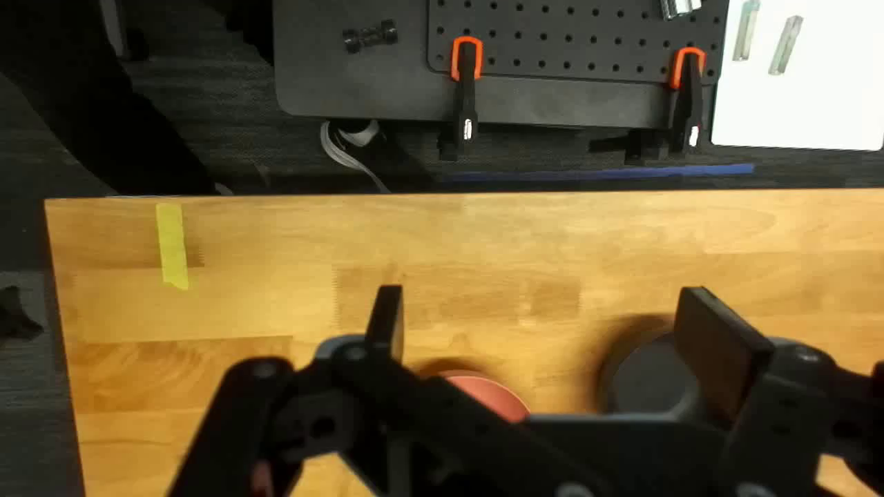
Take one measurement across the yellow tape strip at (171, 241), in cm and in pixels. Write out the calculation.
Actual size ≈ 8.6 cm
Edge pixels: (168, 203), (175, 286)
Size in the image = √((175 − 168)² + (286 − 203)²) = 83 px
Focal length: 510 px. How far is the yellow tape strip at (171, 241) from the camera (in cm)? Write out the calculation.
Depth = focal length × actual size ÷ size in the image = 510 × 8.6 ÷ 83 = 52.8 cm
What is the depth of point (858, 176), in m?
1.511
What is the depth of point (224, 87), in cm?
129.5
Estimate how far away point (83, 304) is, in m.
0.519
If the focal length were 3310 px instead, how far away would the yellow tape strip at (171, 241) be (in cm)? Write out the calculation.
Depth = focal length × actual size ÷ size in the image = 3310 × 8.6 ÷ 83 = 343.0 cm
